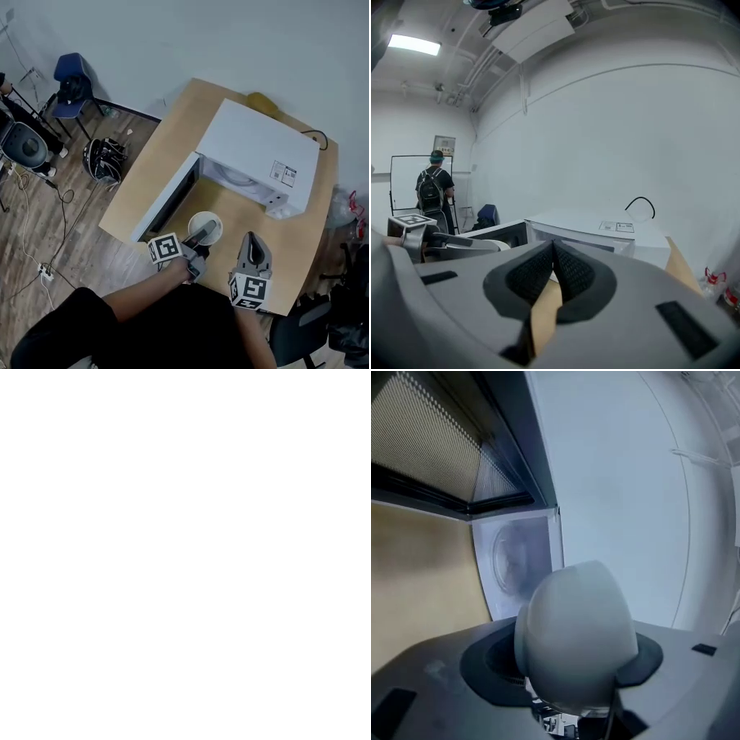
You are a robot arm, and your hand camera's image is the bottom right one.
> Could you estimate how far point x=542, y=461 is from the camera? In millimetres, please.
99 mm
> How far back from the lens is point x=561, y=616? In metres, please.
0.074 m
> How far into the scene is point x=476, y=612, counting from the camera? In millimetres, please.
291 mm
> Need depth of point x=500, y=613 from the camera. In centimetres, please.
33.2 cm
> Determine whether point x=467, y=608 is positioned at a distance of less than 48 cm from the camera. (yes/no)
yes
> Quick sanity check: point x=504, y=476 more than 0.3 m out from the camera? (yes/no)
no
